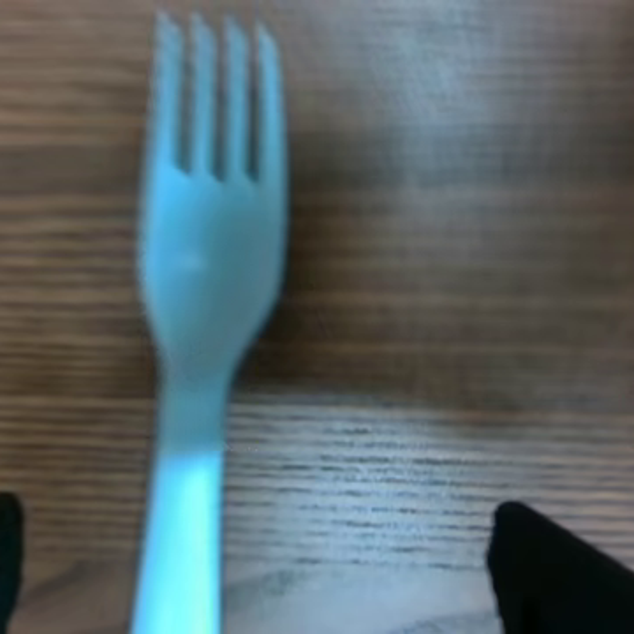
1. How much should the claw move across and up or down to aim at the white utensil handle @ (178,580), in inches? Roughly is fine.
1 left / 1 down
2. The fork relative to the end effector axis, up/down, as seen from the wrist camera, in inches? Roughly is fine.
2 up
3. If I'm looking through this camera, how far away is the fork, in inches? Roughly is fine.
4
